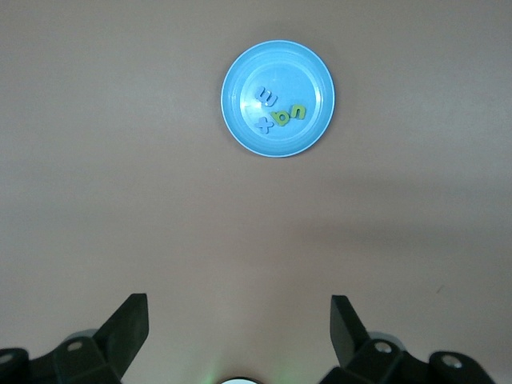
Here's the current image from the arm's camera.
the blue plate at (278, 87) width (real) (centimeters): 19.8
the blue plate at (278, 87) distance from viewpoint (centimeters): 55.9
